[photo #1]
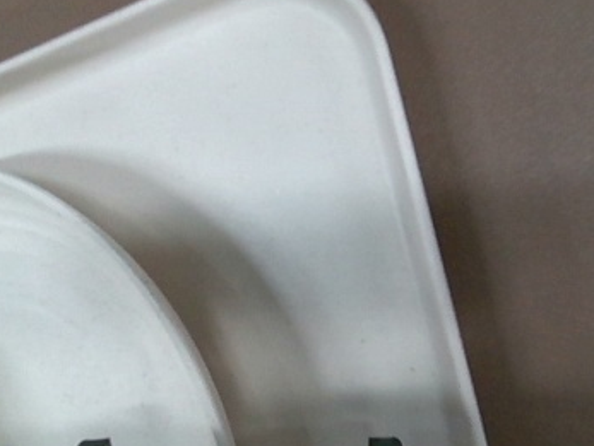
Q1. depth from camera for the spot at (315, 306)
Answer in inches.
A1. Around 6.7in.

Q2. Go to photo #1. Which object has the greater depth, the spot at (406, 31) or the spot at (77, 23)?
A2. Looks like the spot at (77, 23).

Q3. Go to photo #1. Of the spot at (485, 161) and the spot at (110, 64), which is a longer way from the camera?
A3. I'd go with the spot at (110, 64).

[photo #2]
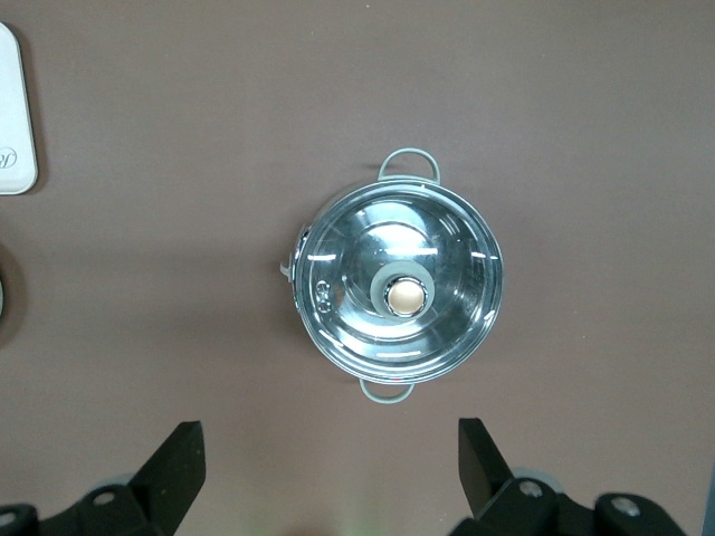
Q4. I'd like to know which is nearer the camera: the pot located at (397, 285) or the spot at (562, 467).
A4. Pretty sure it's the pot located at (397, 285).

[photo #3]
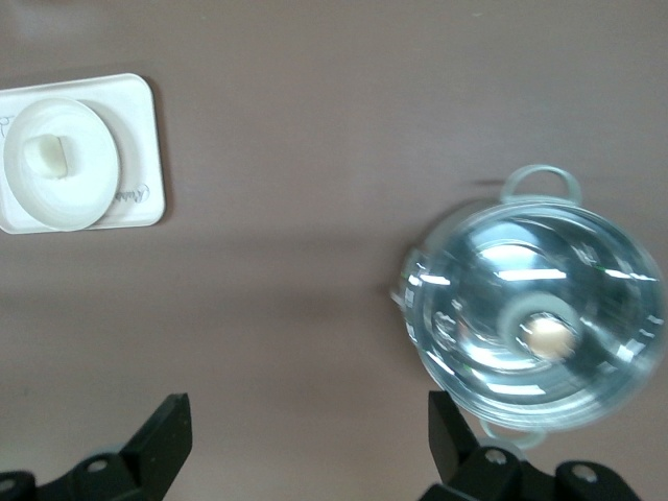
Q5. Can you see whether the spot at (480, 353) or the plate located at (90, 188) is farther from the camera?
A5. The plate located at (90, 188) is farther.

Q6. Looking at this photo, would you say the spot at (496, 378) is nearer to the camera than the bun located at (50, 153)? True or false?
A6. True.

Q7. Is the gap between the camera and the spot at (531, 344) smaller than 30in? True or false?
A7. True.

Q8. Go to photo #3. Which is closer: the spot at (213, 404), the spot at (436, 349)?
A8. That's the spot at (436, 349).

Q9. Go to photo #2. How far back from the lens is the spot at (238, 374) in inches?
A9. Estimated at 25.6in.

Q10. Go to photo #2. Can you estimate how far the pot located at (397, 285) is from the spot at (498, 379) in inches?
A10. Close to 12.5in.

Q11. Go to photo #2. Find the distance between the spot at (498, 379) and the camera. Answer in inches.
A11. Looks like 26.2in.

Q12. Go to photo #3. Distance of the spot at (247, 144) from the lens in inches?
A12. About 22.6in.

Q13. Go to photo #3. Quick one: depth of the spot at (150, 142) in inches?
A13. Close to 23.2in.

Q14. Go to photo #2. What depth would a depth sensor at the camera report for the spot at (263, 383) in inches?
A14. 25.7in, roughly.

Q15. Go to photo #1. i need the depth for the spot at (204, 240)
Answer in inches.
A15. Depth: 7.1in.

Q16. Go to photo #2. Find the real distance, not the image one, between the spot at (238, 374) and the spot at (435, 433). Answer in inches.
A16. About 12.5in.

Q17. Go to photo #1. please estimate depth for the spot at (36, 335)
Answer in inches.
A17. 7.8in from the camera.

